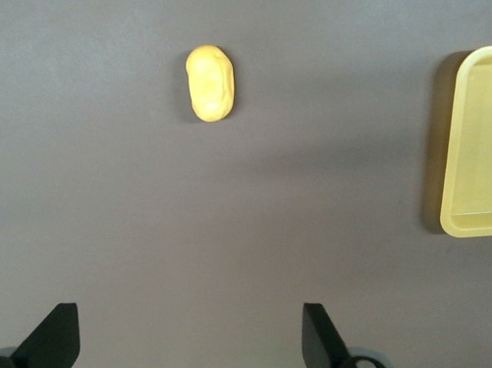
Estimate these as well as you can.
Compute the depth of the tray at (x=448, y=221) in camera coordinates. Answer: Maybe 53.9 cm.
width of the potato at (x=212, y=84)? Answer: About 5.5 cm across.
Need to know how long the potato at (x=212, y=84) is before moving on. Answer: Around 8.9 cm, longest side.
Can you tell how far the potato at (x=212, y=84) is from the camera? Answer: It's about 45.3 cm away.
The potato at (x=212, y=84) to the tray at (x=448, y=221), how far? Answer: Around 38.6 cm.
